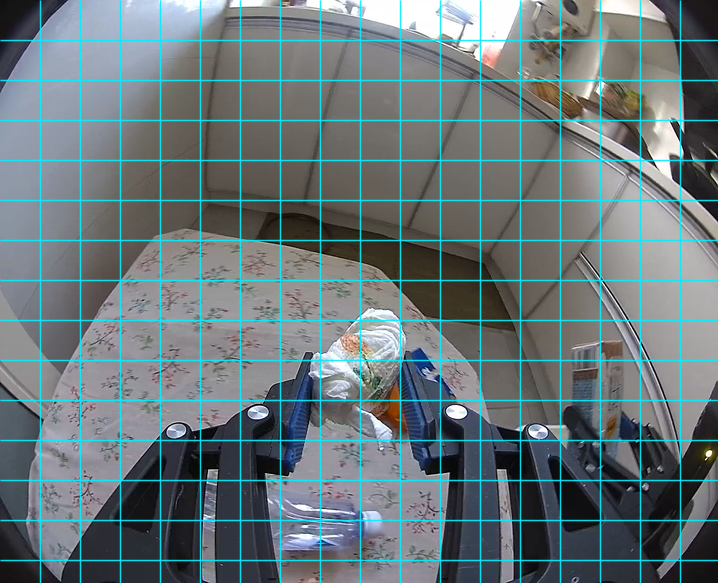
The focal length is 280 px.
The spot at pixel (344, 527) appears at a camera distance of 212 mm.
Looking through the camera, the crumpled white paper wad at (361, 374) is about 107 mm away.
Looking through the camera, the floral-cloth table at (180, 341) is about 301 mm away.
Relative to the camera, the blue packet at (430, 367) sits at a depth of 365 mm.
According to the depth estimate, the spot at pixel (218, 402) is 274 mm from the camera.
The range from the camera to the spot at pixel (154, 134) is 455 mm.
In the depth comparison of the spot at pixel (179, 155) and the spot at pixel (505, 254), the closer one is the spot at pixel (179, 155).
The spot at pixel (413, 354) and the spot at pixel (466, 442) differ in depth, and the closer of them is the spot at pixel (466, 442).
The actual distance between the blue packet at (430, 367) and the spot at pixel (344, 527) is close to 238 mm.
